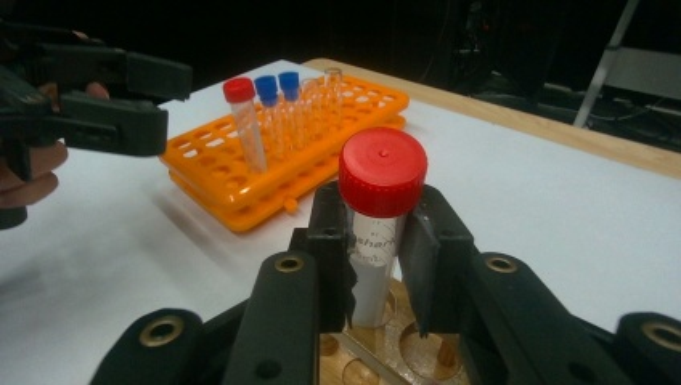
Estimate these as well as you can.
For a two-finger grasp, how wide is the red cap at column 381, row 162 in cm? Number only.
1.7
